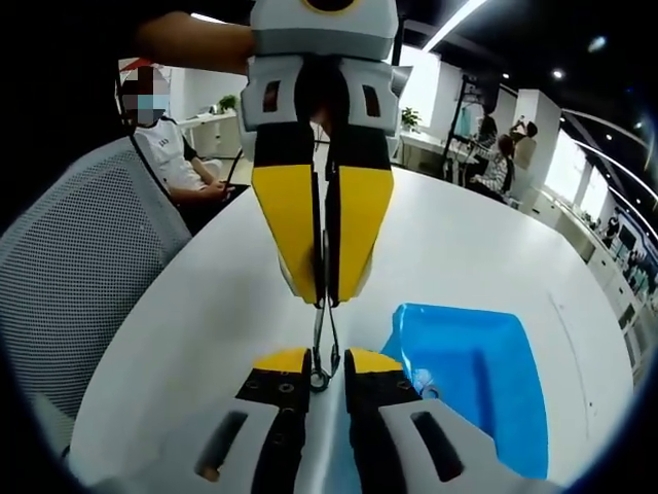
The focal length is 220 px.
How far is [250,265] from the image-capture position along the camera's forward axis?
0.216m

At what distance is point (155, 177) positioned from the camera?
187 millimetres

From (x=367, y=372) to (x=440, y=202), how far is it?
1.484ft

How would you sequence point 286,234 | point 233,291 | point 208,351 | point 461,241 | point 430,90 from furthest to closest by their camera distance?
1. point 430,90
2. point 461,241
3. point 233,291
4. point 208,351
5. point 286,234

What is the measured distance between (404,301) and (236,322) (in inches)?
6.18

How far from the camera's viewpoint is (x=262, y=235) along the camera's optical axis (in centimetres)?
25.9

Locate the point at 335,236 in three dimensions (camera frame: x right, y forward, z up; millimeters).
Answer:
(2, 72, 5)

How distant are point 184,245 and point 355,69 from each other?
0.860ft

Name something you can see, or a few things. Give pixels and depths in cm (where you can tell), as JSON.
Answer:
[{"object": "container", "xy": [473, 376], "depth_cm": 13.5}, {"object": "thin metal tweezers", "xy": [324, 309]}]

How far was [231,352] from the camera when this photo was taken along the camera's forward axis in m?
0.140

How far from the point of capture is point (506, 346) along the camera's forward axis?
12.6 cm

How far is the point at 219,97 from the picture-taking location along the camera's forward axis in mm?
3066

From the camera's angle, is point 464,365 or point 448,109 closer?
point 464,365

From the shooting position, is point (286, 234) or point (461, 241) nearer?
point (286, 234)

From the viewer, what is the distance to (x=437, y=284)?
22.7 centimetres

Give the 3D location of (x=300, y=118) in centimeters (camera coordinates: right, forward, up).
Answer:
(-1.2, 7.6, 5.4)

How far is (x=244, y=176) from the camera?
2358 millimetres

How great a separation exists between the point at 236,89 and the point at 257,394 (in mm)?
4739
